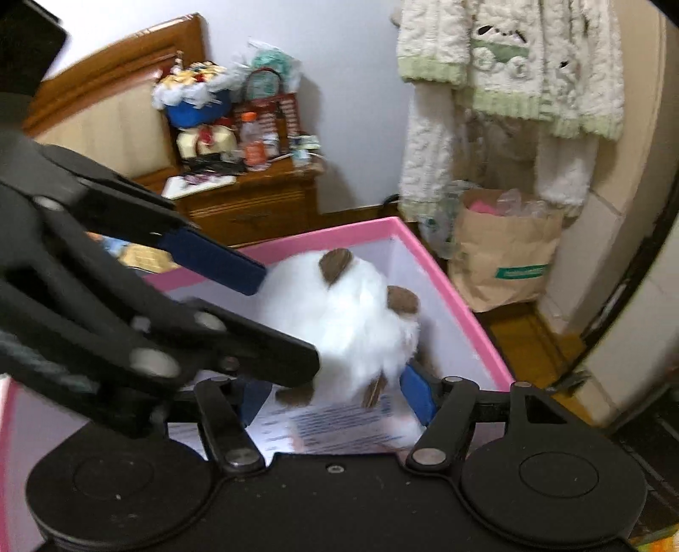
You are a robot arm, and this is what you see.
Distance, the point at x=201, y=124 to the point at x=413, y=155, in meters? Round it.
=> 0.62 m
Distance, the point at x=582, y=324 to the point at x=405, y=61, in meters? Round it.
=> 1.03 m
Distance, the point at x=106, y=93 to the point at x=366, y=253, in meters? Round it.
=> 1.12 m
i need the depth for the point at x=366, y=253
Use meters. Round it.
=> 0.20 m
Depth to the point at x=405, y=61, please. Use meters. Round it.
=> 0.44 m
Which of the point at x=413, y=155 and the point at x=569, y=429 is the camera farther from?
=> the point at x=413, y=155
